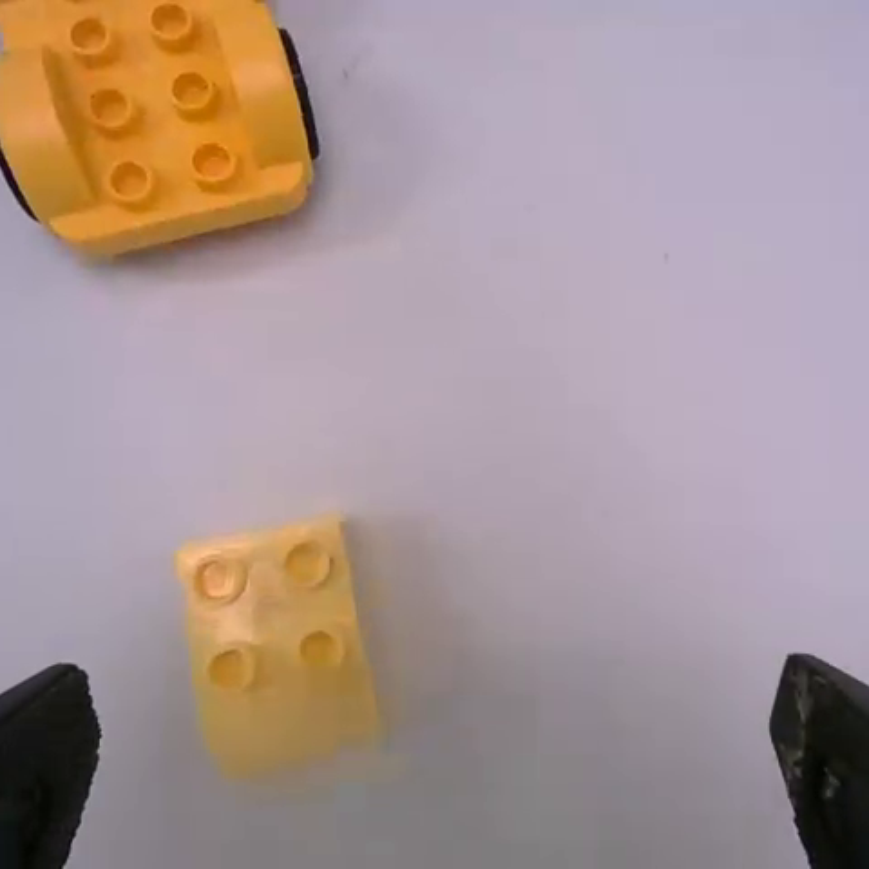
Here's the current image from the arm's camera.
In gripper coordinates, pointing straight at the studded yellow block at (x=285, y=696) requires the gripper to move down.
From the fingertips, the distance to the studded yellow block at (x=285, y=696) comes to 0.043 m.
